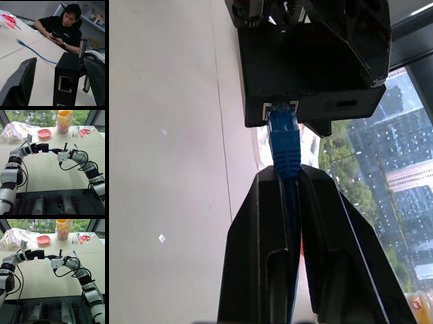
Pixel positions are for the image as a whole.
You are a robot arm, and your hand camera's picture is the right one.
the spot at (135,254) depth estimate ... 0.176 m.
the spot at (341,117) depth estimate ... 0.117 m.
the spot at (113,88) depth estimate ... 0.210 m.
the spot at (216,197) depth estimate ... 0.298 m.
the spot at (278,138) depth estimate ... 0.089 m.
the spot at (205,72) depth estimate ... 0.380 m.
